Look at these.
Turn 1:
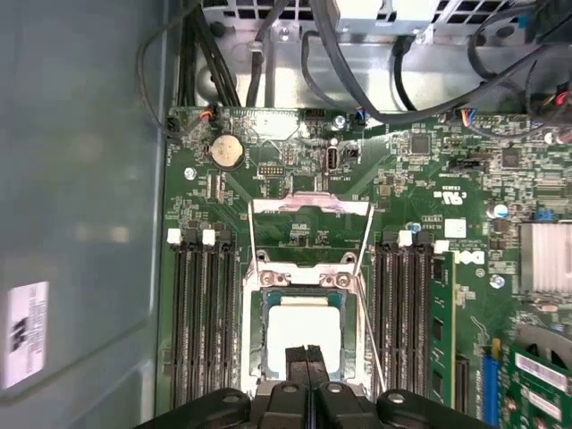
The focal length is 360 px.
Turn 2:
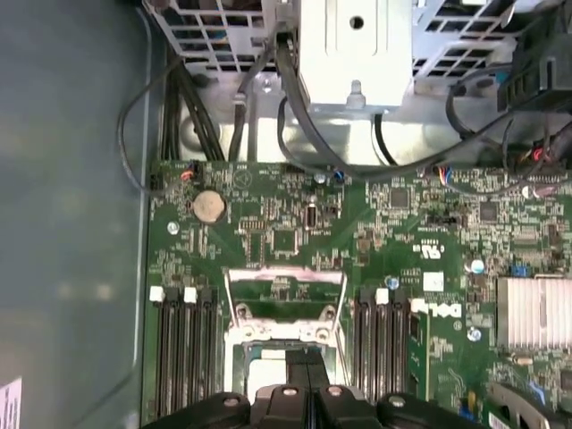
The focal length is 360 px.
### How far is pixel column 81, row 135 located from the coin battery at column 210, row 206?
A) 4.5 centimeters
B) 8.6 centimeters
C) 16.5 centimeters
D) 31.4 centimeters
B

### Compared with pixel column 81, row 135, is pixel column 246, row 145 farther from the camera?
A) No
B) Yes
B

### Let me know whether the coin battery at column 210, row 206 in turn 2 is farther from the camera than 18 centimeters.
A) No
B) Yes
B

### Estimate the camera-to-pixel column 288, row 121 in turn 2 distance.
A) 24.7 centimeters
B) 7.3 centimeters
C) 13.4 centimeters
A

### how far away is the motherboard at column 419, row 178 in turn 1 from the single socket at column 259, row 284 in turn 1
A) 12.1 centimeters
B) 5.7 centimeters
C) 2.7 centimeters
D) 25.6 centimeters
A

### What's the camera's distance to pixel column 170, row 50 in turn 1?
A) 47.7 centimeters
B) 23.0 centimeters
B

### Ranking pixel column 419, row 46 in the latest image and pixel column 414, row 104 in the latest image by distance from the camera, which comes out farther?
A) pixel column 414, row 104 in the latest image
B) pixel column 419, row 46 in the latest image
A

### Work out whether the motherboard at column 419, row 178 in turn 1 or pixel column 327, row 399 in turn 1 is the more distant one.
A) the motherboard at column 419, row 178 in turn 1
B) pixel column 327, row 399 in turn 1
A

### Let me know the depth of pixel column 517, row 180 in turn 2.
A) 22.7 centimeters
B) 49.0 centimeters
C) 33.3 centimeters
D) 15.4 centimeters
A

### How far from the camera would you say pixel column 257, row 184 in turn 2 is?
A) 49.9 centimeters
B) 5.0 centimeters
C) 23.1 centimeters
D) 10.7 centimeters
C

